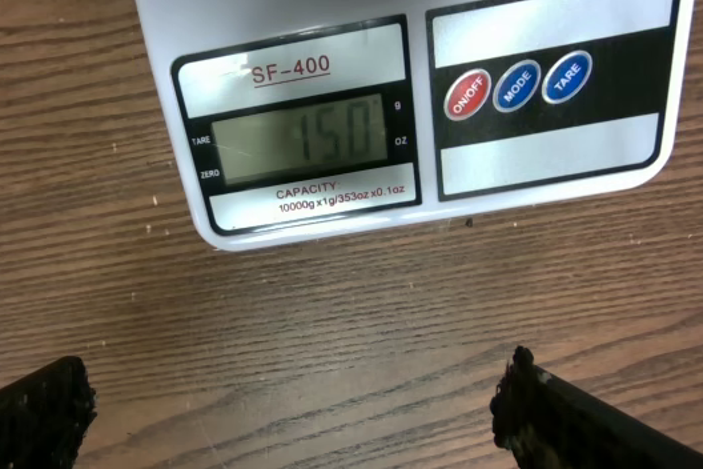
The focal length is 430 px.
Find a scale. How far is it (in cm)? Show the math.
Location: (377, 108)
Edges: (167, 119), (677, 119)
Apparent size = 677 - 167 = 510 px
Real size: about 15.3 cm
Distance from the camera = focal length * real size / apparent size = 430 * 15.3 / 510 = 12.9 cm
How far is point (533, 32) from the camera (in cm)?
12.0
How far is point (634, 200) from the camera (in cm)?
15.1
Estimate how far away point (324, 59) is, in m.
0.123
